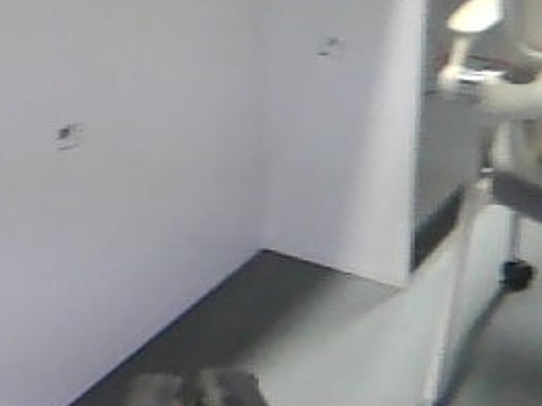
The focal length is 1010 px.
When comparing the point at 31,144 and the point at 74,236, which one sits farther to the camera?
the point at 74,236

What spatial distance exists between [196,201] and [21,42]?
561 millimetres

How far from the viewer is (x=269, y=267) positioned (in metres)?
1.99

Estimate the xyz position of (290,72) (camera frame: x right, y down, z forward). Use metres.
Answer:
(0.036, -0.242, 1.890)

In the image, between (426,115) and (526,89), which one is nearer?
(526,89)

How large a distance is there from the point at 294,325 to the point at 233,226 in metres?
0.29

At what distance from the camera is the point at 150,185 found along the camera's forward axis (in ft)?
5.52

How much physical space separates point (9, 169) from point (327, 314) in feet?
2.15

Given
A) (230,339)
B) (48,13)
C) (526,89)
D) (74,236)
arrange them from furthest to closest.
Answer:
(230,339) → (74,236) → (48,13) → (526,89)

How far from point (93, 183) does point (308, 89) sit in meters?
0.52

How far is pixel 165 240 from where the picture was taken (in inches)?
69.37

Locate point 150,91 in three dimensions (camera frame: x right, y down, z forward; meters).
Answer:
(-0.192, -0.180, 1.622)

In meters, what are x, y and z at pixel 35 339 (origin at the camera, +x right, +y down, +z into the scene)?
(-0.352, 0.205, 1.502)

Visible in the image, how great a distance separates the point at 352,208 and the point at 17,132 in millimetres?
779

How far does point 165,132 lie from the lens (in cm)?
168.6

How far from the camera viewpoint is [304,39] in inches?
72.71

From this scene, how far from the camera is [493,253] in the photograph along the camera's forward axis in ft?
6.75

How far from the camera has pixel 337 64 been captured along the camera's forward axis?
1832mm

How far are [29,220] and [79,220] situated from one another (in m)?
0.11

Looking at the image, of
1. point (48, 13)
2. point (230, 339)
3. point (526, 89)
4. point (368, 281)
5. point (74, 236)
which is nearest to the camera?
point (526, 89)

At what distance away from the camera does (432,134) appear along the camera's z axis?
1.89 m

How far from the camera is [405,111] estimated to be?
5.921ft

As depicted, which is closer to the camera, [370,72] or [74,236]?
[74,236]
